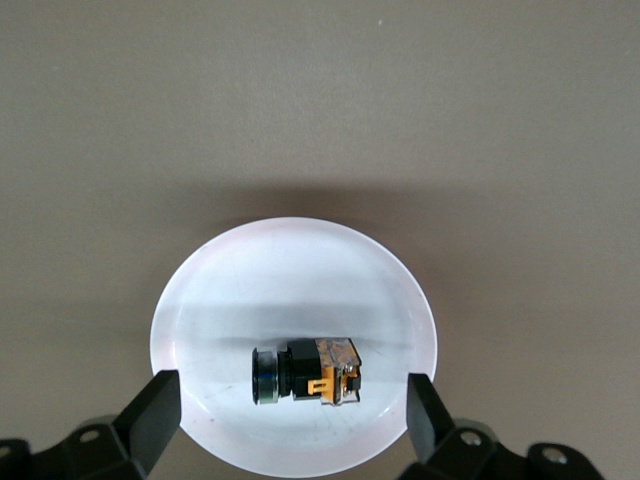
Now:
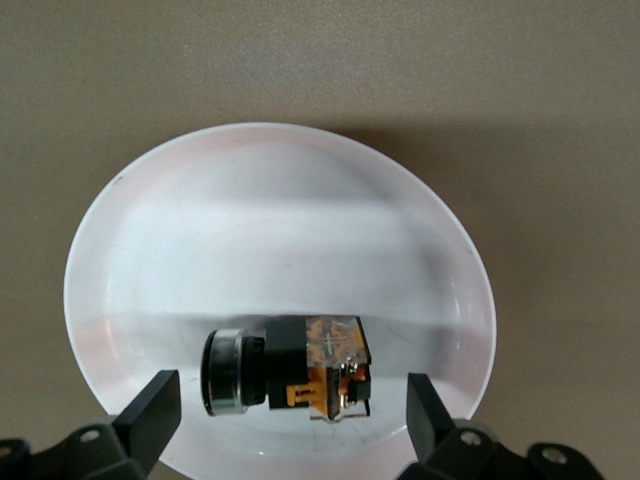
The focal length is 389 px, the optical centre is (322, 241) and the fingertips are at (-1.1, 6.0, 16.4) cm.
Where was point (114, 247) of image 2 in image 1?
[185, 292]
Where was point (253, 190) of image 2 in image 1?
[284, 254]
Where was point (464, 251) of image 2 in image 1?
[416, 294]
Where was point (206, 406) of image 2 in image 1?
[254, 397]
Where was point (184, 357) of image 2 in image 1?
[225, 369]
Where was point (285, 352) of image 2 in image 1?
[306, 359]
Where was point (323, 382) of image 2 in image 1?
[331, 378]
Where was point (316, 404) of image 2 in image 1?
[326, 394]
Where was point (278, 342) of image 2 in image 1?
[301, 354]
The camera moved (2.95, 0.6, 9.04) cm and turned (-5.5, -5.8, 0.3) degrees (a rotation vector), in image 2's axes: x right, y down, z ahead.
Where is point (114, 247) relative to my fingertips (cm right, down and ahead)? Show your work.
Same point in image 1: (185, 292)
Lens distortion: small
With the camera's turn undone = (185, 292) rotated by (5.5, 5.8, -0.3) degrees = (229, 254)
Parallax in x = 229 - 114 = 115 px
Pixels from centre = 229 - 322 = -93 px
Depth = (focal length · move right - pixels from centre · move ahead) / parallax = (389 · 2.95 - (-93) · 9.04) / 115 = (1147.55 - (-840.72)) / 115 = 1988.27 / 115 = 17.3 cm
Right of the camera = (x - centre x) · depth / focal length = (114 - 322) · 17.3 / 389 = -9.3 cm
Down from the camera = (y - centre y) · depth / focal length = (247 - 241) · 17.3 / 389 = 0.3 cm
Offset = (right, down, depth) - fingertips = (-9.3, 0.3, 17.3) - (-1.1, 6.0, 16.4) = (-8.2, -5.7, 0.9) cm
Between the fingers? no
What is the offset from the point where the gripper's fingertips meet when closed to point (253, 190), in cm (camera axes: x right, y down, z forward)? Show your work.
Same point in image 1: (284, 254)
Lens distortion: small
With the camera's turn undone = (284, 254) rotated by (5.5, 5.8, -0.3) degrees = (323, 217)
Parallax in x = 323 - 253 = 70 px
Pixels from centre = 323 - 322 = 1 px
Depth = (focal length · move right - pixels from centre · move ahead) / parallax = (389 · 2.95 - 1 · 9.04) / 70 = (1147.55 - 9.04) / 70 = 1138.51 / 70 = 16.3 cm
Right of the camera = (x - centre x) · depth / focal length = (253 - 322) · 16.3 / 389 = -2.9 cm
Down from the camera = (y - centre y) · depth / focal length = (190 - 241) · 16.3 / 389 = -2.1 cm
Offset = (right, down, depth) - fingertips = (-2.9, -2.1, 16.3) - (-1.1, 6.0, 16.4) = (-1.8, -8.1, -0.1) cm
Between the fingers? no
